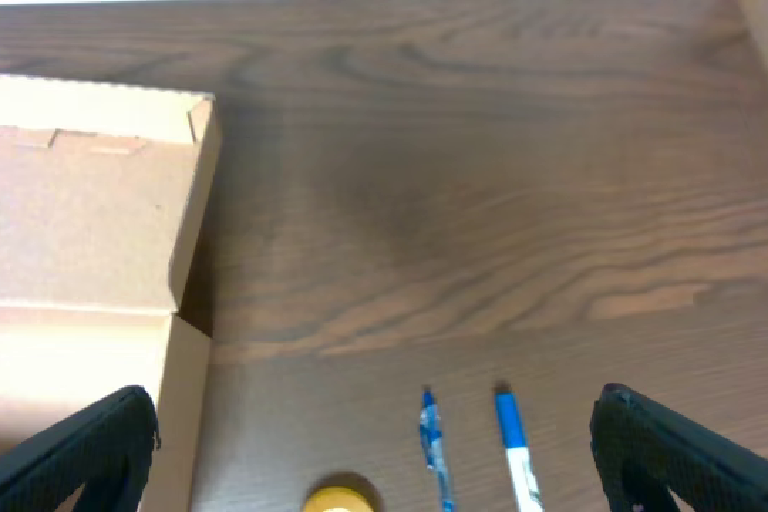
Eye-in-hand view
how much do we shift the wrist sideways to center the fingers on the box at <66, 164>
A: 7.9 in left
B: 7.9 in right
A
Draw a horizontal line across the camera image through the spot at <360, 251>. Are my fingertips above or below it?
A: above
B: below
B
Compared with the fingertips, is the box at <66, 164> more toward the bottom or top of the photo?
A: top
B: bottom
A
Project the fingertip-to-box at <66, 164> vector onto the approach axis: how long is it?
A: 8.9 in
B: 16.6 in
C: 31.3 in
A
